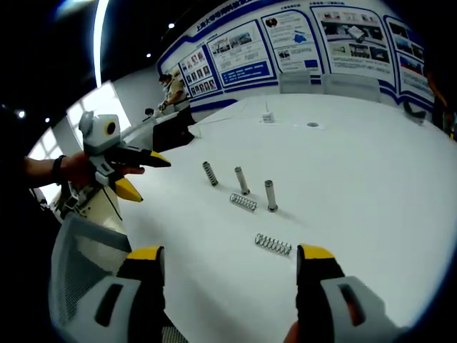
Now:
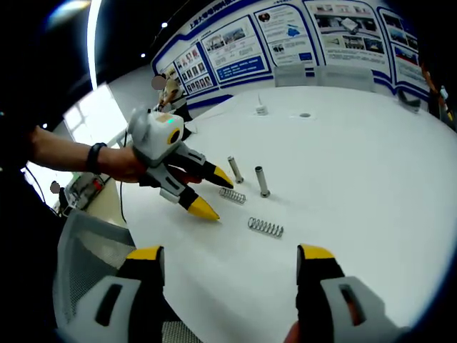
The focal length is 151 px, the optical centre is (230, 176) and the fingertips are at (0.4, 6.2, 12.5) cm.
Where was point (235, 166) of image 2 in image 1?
[243, 177]
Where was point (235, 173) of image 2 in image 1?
[242, 184]
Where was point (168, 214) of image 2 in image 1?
[170, 221]
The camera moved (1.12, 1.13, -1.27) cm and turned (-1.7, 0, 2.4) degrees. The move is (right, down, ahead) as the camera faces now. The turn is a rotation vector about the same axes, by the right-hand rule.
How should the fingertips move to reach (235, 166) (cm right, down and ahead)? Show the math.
Match in image 1: (243, 177)
Lens distortion: small
With the camera's turn undone = (243, 177) rotated by (1.7, 0, -2.4) degrees = (243, 172)
Parallax in x = 243 − 235 = 8 px, too small to triangulate
Estimated depth ≈ 27.3 cm
Right of the camera ≈ 0.9 cm
Down from the camera ≈ -2.0 cm
Offset = (right, down, depth) − fingertips = (0.9, -2.0, 27.3) − (0.4, 6.2, 12.5) = (0.5, -8.2, 14.8) cm
Between the fingers? no
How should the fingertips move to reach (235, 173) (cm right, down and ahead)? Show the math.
Match in image 1: (242, 184)
Lens distortion: small
With the camera's turn undone = (242, 184) rotated by (1.7, 0, -2.4) degrees = (242, 179)
Parallax in x = 242 − 235 = 7 px, too small to triangulate
Estimated depth ≈ 28.2 cm
Right of the camera = (x − centre x) × depth / focal length = (235 − 230) × 28.2 / 151 = 0.9 cm
Down from the camera = (y − centre y) × depth / focal length = (173 − 176) × 28.2 / 151 = -0.6 cm
Offset = (right, down, depth) − fingertips = (0.9, -0.6, 28.2) − (0.4, 6.2, 12.5) = (0.5, -6.8, 15.7) cm
Between the fingers? no
